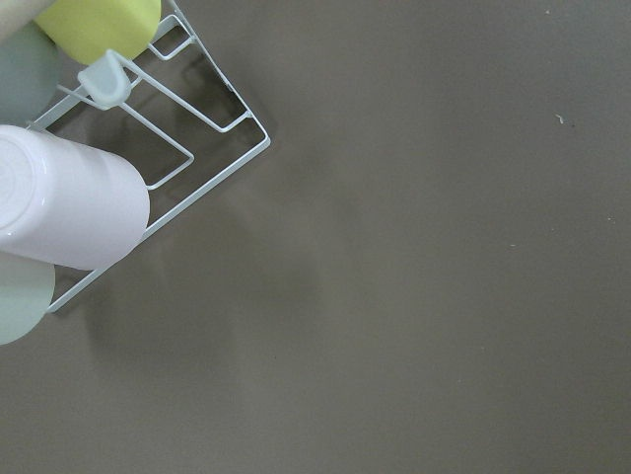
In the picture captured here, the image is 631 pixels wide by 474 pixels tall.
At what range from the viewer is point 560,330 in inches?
13.41

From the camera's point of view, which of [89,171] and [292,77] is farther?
[292,77]

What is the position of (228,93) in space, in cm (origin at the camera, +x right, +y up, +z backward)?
(-7.1, 11.9, -37.2)

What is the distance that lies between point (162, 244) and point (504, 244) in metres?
0.27

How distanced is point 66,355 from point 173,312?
0.09 metres

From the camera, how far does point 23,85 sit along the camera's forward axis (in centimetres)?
28.3

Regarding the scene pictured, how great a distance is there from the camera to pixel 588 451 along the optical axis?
13.09 inches

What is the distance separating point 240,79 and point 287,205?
112 mm

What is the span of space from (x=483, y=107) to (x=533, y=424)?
0.793 feet

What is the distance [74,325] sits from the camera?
1.212ft

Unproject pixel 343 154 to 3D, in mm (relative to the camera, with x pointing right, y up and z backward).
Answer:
(22, 67, -363)

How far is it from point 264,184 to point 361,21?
0.15 meters

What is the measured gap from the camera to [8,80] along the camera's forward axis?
274 millimetres

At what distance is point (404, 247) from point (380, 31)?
6.89 inches

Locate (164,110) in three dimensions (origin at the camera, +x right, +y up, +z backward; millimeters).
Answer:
(-125, 106, -376)

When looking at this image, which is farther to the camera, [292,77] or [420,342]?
[292,77]

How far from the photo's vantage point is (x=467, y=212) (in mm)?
352

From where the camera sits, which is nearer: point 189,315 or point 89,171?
point 89,171

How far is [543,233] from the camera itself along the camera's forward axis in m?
0.35

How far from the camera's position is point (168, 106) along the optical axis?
1.235 ft

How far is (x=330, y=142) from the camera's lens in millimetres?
365
